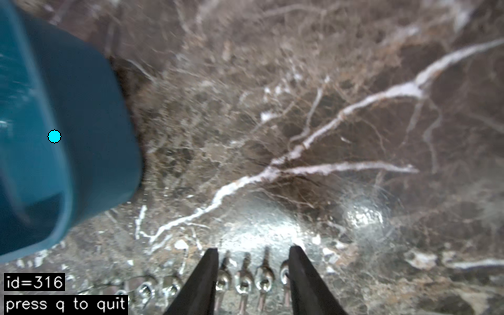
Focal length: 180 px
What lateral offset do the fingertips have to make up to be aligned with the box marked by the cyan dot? left by 112 millimeters
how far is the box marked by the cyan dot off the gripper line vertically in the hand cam up by 53 millimeters
